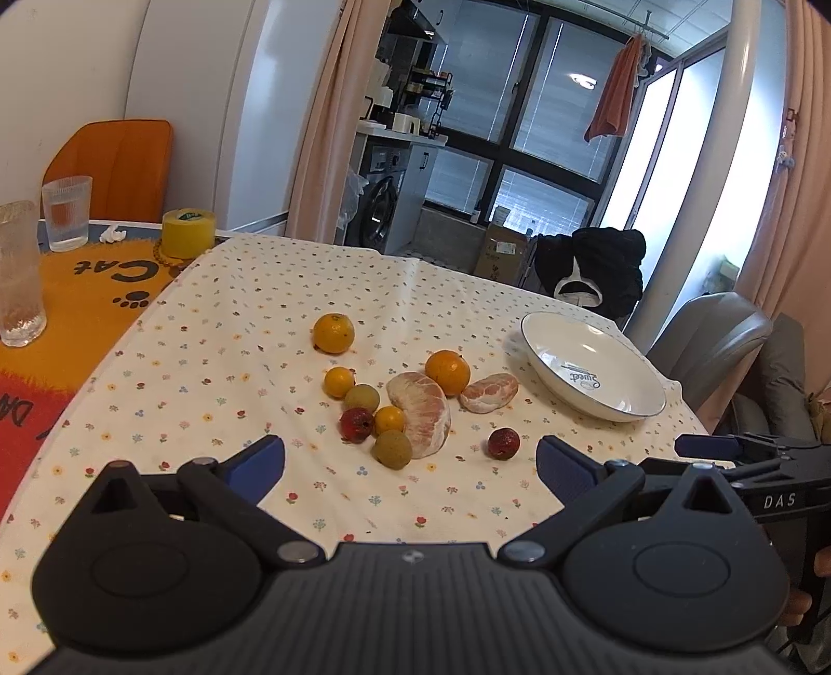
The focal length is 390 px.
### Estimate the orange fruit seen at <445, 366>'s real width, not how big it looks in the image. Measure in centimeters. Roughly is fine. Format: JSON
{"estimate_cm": 4}

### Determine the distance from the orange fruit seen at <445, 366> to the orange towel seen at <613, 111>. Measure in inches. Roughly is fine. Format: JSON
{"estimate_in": 85}

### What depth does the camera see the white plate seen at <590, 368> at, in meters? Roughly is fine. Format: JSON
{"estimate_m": 0.47}

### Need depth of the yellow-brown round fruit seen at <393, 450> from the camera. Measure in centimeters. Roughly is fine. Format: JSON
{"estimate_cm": 26}

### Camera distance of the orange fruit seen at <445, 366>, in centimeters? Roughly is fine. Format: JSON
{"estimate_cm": 34}

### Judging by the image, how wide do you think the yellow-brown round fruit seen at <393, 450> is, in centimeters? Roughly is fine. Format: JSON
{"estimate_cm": 3}

